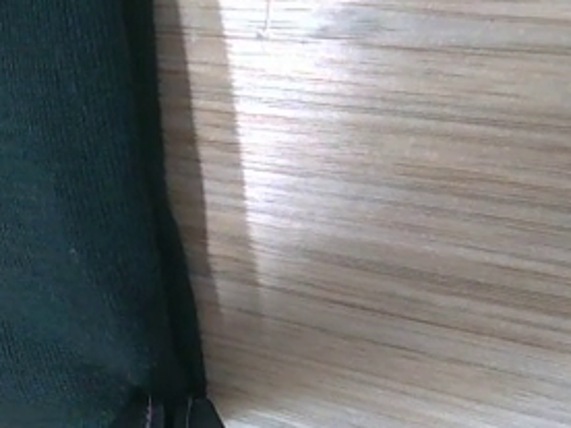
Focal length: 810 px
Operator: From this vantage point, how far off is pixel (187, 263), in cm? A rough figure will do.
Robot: About 14cm.
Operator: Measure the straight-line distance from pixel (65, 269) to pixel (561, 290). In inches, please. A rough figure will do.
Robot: approx 3in
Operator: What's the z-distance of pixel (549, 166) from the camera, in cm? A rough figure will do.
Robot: The depth is 11cm.
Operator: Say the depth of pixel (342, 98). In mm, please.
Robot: Maybe 117mm.
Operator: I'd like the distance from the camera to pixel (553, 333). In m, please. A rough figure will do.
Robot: Around 0.12m.
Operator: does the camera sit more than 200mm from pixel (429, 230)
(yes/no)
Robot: no
